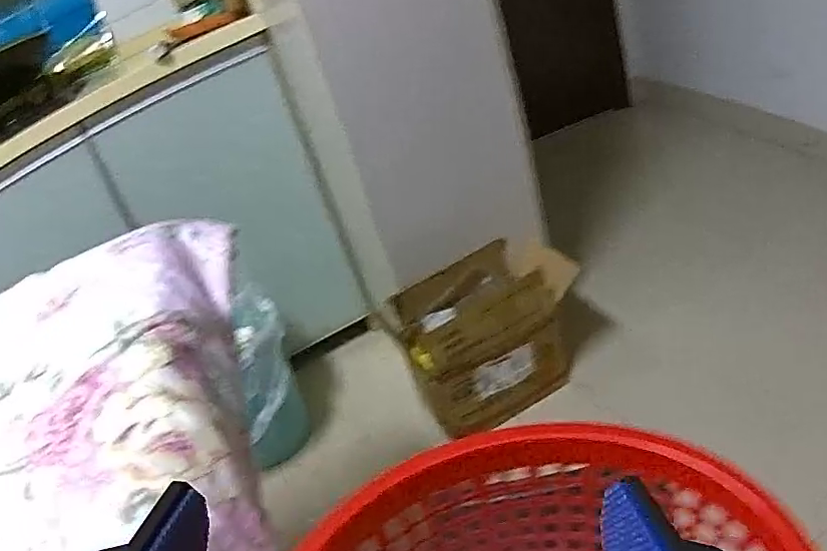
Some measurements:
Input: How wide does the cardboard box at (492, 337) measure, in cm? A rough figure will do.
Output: 30 centimeters.
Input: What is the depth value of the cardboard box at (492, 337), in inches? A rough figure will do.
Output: 41 inches.
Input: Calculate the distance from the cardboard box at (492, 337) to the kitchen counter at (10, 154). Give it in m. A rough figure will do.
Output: 0.95 meters.
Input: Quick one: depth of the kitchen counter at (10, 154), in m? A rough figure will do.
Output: 0.94 meters.
